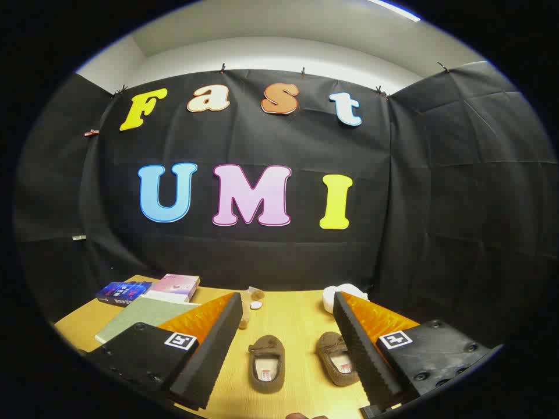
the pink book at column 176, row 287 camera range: 58 cm.
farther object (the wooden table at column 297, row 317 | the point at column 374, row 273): The point at column 374, row 273.
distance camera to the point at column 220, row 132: 82 cm.
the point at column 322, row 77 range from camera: 87 cm.
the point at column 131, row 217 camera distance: 80 cm.
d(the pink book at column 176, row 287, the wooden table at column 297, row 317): 46 cm.
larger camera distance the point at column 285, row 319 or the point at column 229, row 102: The point at column 229, row 102.
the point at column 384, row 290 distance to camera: 92 cm.
